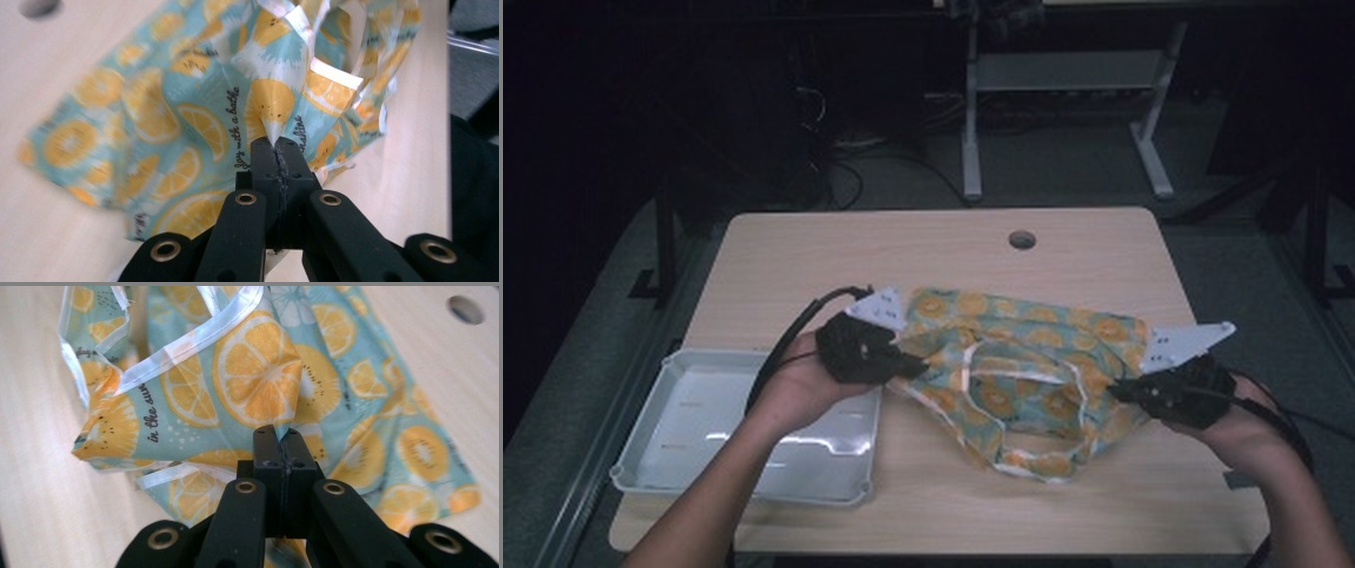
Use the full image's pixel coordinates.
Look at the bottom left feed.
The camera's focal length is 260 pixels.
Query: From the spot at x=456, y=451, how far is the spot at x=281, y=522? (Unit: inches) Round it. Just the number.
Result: 9
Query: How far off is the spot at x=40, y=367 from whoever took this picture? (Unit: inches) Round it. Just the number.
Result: 8
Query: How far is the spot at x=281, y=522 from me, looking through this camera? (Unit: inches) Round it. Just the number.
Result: 3
